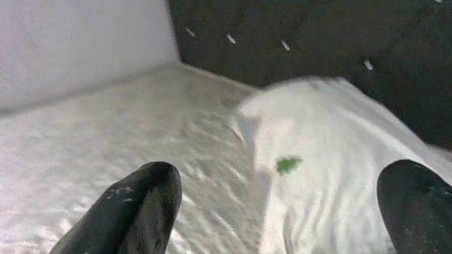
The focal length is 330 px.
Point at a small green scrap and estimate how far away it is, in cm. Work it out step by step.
Position in the image: (286, 164)
Opposite edges: (276, 169), (300, 158)
Size in the image = √((300 − 276)² + (169 − 158)²) = 26 px
Actual size ≈ 4.4 cm
Distance = focal length × actual size ÷ size in the image = 330 × 4.4 ÷ 26 = 55.8 cm
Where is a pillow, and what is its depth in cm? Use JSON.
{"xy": [321, 140], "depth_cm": 57.5}
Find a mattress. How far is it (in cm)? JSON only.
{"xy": [67, 148], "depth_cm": 93.1}
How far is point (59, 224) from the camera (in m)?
0.670
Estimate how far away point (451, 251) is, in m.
0.065
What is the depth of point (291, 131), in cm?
61.8
